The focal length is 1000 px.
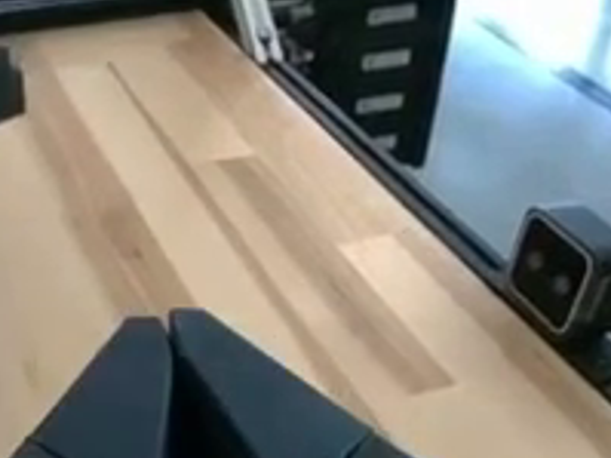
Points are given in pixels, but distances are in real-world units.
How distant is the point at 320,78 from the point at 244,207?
0.345 metres

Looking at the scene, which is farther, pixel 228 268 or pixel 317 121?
pixel 317 121

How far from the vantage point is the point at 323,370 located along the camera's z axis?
0.459m

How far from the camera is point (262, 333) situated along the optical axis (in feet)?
1.556

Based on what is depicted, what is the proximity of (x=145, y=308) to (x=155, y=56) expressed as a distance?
0.299 metres

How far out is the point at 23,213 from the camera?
1.757ft

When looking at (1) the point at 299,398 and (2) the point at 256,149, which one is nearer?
(1) the point at 299,398

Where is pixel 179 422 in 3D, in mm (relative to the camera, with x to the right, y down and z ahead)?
(-11, 17, 89)

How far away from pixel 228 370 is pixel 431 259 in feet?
1.497

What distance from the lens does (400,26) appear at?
35.48 inches

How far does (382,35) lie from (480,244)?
384mm

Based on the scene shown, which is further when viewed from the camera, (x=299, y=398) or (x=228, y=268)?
(x=228, y=268)

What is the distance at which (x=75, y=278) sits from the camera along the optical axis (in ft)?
1.617

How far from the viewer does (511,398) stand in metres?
0.460

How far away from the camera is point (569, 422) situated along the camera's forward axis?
452mm

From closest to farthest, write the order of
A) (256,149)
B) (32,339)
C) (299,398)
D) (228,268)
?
(299,398)
(32,339)
(228,268)
(256,149)

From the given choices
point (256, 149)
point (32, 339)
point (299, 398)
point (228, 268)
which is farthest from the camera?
point (256, 149)

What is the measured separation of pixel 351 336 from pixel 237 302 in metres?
0.056

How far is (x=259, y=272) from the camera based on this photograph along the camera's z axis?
516mm

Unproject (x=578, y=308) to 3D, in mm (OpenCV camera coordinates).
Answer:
(114, 34, 472)

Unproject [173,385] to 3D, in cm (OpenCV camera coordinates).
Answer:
(-1.2, 1.4, 8.8)

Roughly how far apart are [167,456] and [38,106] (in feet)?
1.974

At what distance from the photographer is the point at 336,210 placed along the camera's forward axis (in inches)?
22.53
